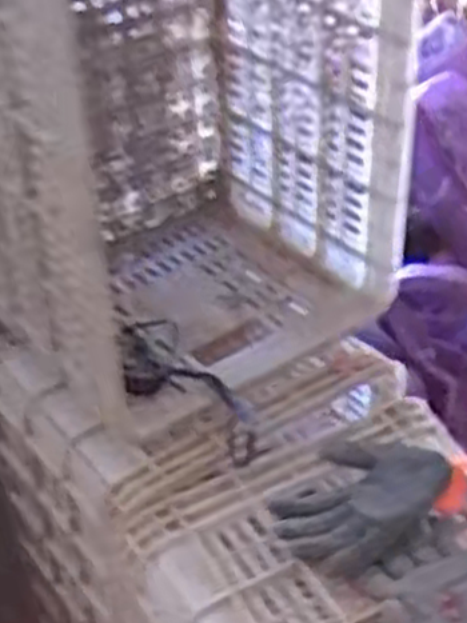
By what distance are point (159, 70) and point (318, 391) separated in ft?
1.311

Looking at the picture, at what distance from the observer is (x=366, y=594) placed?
88.5 cm

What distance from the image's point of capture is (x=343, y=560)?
0.905m

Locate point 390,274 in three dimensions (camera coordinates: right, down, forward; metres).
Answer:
(0.164, -0.038, 1.120)

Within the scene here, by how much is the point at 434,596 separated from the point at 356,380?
30.0 cm

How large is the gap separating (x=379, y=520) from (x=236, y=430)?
0.172 m

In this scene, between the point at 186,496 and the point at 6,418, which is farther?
the point at 6,418

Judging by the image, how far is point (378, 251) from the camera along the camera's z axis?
110.3 centimetres

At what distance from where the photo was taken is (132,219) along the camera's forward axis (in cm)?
127.5

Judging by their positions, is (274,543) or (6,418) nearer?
(274,543)

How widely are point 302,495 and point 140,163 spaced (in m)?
0.472

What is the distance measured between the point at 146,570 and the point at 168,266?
1.387ft

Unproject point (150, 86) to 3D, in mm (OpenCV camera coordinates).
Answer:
(-91, -246, 1207)

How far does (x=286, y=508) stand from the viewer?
0.952 meters

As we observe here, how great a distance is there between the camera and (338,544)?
36.02 inches

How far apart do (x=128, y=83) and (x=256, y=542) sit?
20.93 inches

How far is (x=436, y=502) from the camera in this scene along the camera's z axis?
93.8 cm

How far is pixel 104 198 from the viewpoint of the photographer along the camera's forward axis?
124.2 cm

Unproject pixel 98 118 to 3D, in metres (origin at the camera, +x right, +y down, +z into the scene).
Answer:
(-0.144, -0.206, 1.178)

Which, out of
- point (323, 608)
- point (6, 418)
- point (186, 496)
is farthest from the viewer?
point (6, 418)

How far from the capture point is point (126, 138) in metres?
1.221

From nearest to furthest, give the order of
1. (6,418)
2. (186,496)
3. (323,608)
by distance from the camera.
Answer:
(323,608)
(186,496)
(6,418)
